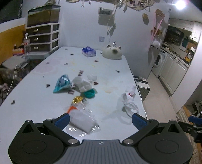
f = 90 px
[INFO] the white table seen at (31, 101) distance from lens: 0.340 meters.
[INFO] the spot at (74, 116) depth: 0.296 meters.
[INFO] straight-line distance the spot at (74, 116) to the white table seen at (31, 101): 0.230 meters.
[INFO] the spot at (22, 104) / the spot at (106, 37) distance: 0.917 meters.
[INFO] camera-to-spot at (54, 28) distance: 0.688 meters.
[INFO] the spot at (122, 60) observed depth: 0.844 meters.
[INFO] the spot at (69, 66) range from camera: 0.601 meters.
